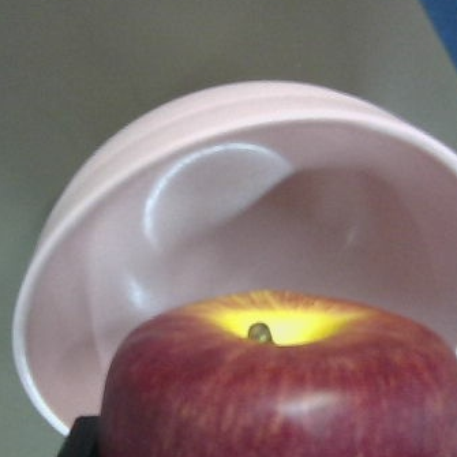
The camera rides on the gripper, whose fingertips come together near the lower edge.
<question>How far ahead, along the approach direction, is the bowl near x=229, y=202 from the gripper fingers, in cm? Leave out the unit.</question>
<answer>5.2</answer>
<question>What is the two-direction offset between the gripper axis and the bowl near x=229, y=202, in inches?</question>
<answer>0.5 to the left / 2.1 up</answer>
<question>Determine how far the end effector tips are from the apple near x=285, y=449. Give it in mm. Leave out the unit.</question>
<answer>53</answer>
